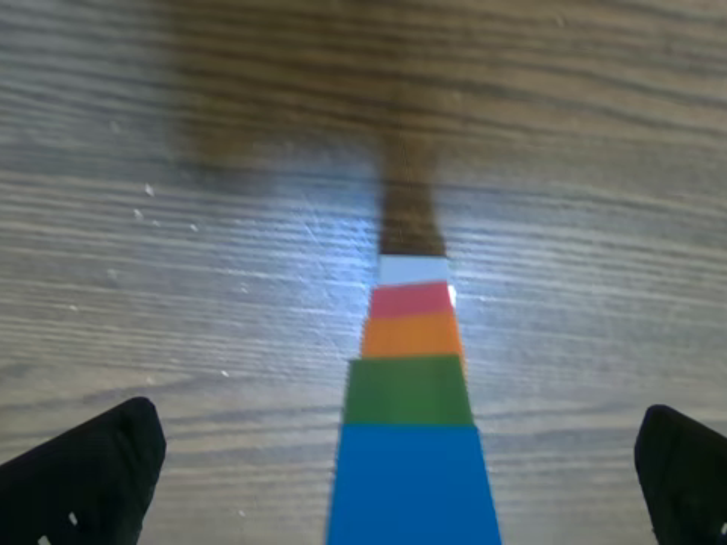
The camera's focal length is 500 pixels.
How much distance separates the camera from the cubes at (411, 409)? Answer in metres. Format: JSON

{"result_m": 0.101}

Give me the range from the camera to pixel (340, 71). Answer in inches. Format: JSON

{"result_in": 6.5}

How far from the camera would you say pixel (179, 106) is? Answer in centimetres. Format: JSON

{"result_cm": 17.3}

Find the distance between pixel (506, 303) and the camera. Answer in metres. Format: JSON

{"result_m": 0.194}

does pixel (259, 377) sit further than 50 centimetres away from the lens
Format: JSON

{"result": false}

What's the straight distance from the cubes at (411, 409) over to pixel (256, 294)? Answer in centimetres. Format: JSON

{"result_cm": 11.3}

